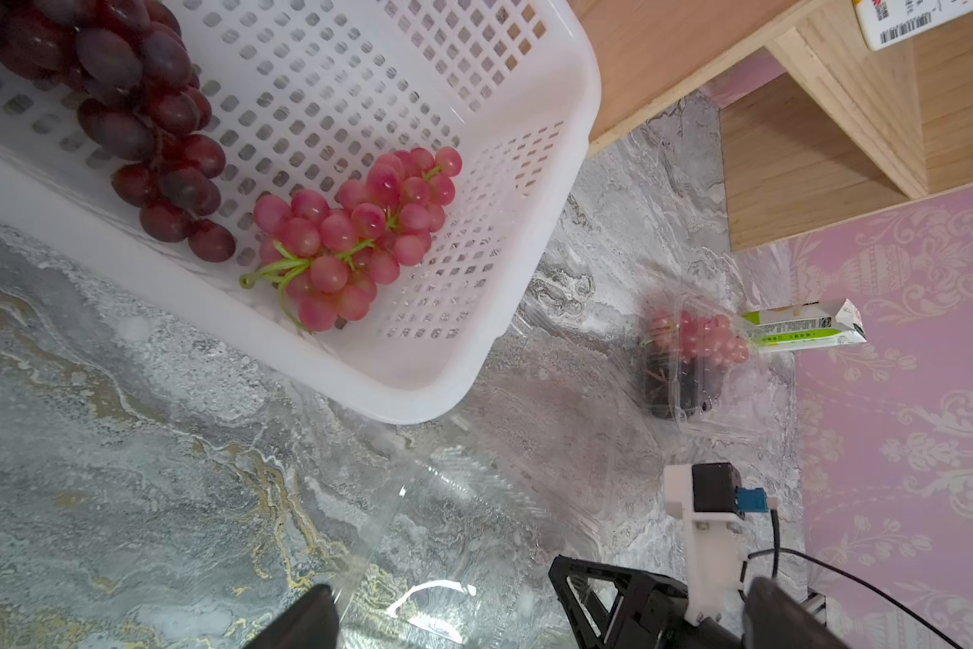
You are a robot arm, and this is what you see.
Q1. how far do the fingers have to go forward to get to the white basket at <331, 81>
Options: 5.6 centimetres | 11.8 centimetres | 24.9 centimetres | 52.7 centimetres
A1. 24.9 centimetres

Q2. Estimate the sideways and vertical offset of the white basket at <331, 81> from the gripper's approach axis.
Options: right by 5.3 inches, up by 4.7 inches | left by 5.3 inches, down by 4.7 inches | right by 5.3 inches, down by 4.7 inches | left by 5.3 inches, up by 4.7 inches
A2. left by 5.3 inches, up by 4.7 inches

